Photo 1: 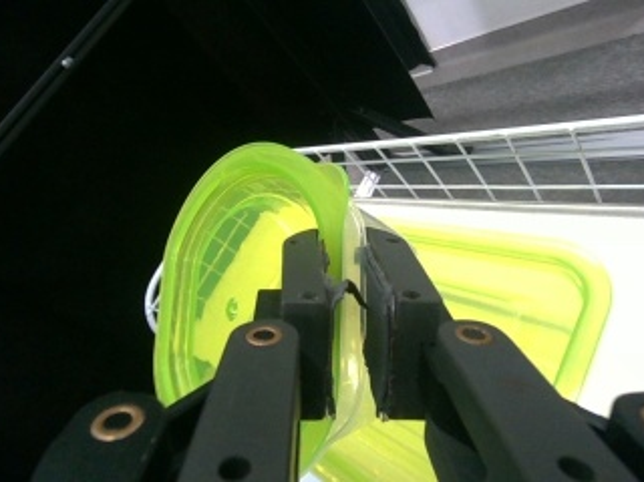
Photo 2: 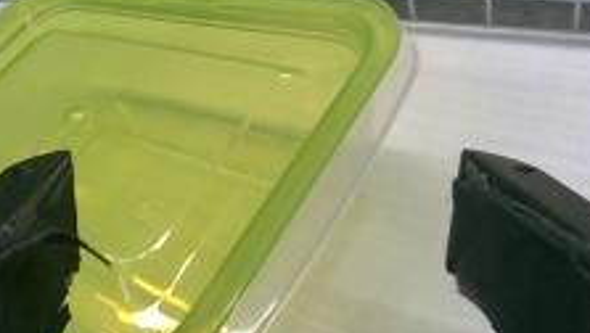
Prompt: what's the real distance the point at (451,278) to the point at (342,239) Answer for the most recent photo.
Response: 2.9 cm

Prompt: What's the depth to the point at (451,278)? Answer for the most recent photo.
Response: 14.3 cm

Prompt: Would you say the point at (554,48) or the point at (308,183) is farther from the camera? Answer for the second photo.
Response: the point at (554,48)

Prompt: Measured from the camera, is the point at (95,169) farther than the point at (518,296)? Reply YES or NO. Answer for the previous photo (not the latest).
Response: YES

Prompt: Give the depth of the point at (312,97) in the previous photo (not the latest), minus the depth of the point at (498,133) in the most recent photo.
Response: 131.1 cm

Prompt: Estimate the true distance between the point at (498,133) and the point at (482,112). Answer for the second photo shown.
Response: 0.9 cm

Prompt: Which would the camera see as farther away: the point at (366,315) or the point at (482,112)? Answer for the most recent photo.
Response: the point at (482,112)

